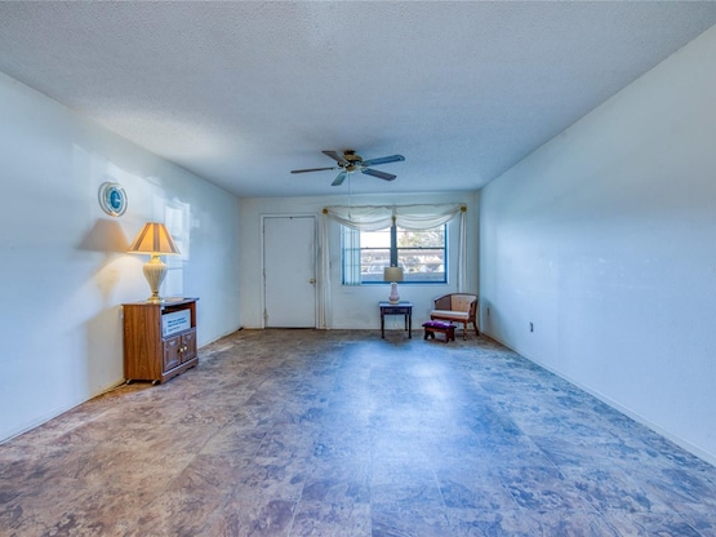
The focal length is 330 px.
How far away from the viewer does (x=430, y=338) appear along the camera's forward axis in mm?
5074

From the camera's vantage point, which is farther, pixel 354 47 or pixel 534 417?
pixel 534 417

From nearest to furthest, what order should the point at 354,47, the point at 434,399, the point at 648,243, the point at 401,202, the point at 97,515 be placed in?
the point at 97,515
the point at 354,47
the point at 648,243
the point at 434,399
the point at 401,202

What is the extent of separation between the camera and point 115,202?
3038mm

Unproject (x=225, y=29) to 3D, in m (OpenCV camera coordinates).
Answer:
(-0.73, -1.30, 1.75)

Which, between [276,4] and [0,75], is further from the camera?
[0,75]

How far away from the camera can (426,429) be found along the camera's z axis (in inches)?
90.8

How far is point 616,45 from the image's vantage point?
198 centimetres

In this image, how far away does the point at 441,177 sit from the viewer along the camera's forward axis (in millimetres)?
4797

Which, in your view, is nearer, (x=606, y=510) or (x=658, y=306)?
(x=606, y=510)

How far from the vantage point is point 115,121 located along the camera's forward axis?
9.27ft

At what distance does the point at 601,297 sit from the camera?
2765 mm

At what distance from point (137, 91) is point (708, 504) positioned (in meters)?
4.15

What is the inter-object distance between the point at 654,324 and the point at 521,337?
194 cm

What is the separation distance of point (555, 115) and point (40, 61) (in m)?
3.82

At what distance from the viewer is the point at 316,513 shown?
5.00 ft

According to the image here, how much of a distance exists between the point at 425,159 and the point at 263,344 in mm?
3405

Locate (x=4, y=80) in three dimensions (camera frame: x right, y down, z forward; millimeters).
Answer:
(-2396, -1270, 2121)

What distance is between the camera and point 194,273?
14.7 ft

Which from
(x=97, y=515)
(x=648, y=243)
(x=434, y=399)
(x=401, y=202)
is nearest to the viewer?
(x=97, y=515)

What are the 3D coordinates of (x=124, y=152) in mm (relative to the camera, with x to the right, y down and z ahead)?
(-2339, -1152, 3172)

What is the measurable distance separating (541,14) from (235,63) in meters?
1.76

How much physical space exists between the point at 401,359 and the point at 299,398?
5.18 feet
